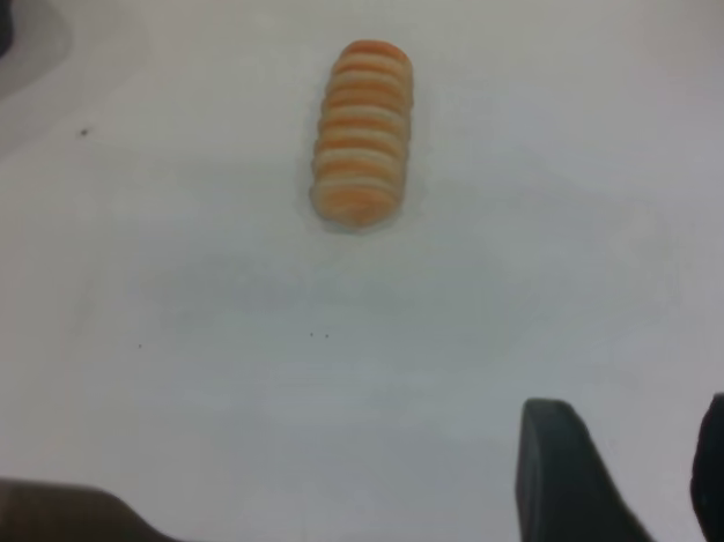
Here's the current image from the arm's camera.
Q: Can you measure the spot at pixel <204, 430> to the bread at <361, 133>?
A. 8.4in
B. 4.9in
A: A
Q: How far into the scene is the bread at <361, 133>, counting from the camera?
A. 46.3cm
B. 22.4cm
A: A
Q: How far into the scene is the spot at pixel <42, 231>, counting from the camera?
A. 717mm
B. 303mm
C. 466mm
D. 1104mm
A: C
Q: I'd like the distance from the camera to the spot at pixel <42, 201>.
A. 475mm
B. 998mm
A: A
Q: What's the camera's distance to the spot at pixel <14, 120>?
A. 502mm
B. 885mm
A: A
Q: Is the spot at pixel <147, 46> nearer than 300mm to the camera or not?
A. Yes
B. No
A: B
